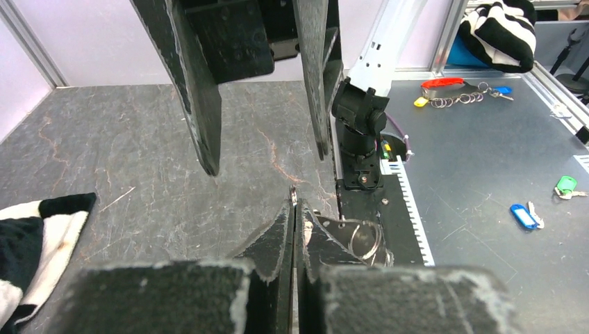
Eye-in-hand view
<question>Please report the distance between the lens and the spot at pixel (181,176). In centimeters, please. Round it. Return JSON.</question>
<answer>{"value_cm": 56}</answer>
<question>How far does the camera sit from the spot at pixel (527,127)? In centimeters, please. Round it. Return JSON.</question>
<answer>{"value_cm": 64}</answer>
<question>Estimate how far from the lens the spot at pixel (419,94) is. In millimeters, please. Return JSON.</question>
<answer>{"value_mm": 723}</answer>
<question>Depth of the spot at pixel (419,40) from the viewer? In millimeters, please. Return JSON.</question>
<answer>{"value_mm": 745}</answer>
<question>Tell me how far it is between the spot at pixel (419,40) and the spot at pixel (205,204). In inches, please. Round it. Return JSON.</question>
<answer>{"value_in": 25}</answer>
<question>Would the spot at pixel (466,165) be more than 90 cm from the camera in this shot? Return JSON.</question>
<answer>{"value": false}</answer>
